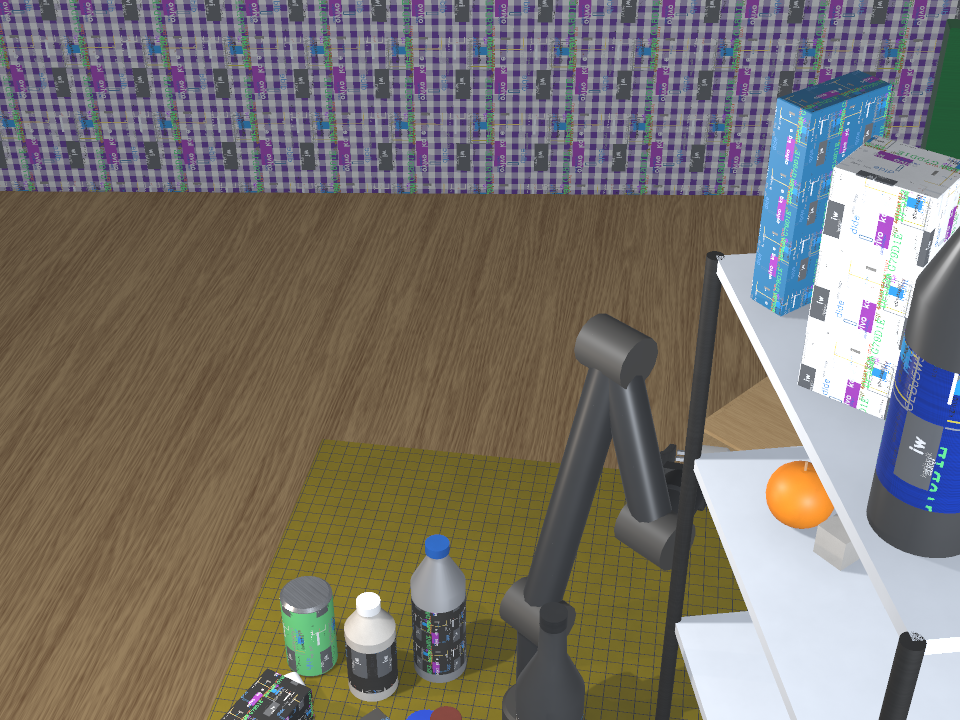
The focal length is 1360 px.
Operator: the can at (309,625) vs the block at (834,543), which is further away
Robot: The can.
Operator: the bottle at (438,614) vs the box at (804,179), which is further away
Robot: The bottle.
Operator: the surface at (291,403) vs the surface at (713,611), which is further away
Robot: The surface at (291,403).
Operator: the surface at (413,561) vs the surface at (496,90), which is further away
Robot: The surface at (496,90).
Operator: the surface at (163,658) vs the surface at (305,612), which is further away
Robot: The surface at (163,658).
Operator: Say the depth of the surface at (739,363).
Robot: 3.82 m.
